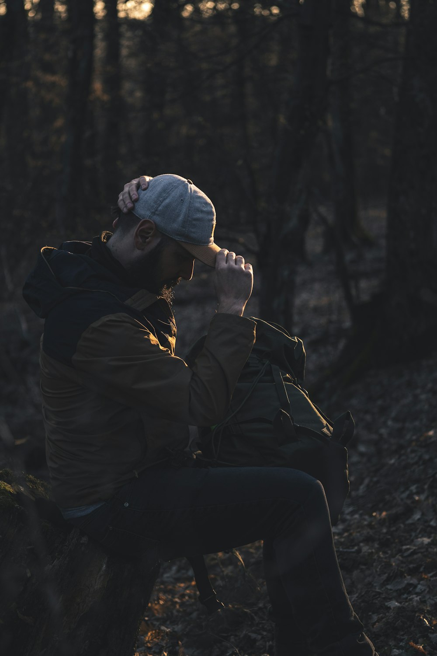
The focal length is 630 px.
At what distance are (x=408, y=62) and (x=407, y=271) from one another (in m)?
2.51

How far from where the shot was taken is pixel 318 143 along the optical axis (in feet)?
48.4

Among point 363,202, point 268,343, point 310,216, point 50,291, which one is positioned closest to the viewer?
point 50,291

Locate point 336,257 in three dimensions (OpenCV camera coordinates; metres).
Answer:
(1.68, -1.00, 8.91)

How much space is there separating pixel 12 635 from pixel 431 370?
5655mm

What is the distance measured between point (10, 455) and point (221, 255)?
1652 mm

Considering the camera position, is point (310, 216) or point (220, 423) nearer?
point (220, 423)

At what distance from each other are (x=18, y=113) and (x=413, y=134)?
10056mm

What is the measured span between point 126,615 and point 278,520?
88 centimetres

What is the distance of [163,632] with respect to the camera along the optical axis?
156 inches

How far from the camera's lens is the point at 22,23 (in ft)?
36.3

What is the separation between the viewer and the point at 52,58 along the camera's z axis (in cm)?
1271

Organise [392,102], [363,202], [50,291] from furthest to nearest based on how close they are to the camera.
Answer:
[363,202]
[392,102]
[50,291]

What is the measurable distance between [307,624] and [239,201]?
6211 mm

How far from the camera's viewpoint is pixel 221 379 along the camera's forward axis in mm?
2617

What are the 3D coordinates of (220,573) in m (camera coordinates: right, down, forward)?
(0.02, 1.90, 4.86)

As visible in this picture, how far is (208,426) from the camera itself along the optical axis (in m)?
2.74

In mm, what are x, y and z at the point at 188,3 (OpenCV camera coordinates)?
(-337, -3594, 6945)

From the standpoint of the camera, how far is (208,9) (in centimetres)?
775

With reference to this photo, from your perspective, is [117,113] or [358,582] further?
[117,113]

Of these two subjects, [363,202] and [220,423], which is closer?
[220,423]

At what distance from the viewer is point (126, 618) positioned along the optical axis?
2947 millimetres

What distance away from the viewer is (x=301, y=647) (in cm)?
305
